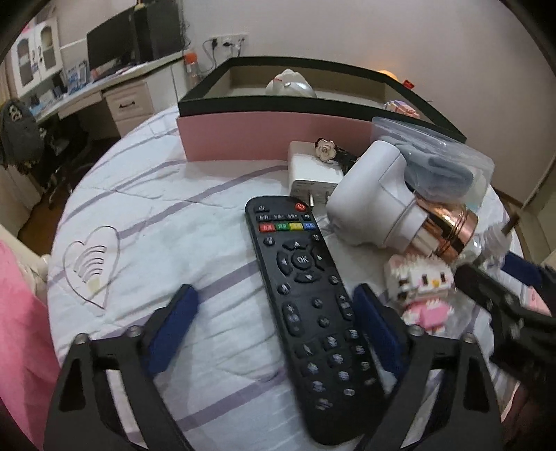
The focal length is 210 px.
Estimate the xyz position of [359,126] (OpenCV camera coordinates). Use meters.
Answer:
(0.070, -0.084, 0.150)

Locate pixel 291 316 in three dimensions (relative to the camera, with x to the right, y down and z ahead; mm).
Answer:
(8, 42, 94)

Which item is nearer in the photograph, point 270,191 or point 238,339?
point 238,339

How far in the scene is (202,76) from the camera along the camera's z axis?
1.098 meters

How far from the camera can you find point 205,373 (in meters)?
0.083

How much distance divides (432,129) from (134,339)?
25.2 cm

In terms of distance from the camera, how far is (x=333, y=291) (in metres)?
0.104

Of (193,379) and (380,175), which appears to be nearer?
(193,379)

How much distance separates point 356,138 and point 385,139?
1.80 inches

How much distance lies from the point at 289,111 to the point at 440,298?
0.165 m

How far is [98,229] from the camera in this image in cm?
13.0

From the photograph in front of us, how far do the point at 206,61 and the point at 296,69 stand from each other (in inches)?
46.66

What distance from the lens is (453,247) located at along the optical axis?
0.335ft

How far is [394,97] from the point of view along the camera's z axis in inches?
10.30

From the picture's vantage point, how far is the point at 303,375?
0.075m

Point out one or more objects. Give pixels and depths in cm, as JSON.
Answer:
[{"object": "striped bedspread", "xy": [146, 222], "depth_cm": 13.6}, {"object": "remote", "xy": [312, 305], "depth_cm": 9.9}]

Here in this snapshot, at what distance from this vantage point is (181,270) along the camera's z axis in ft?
0.383

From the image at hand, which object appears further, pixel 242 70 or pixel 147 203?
pixel 242 70
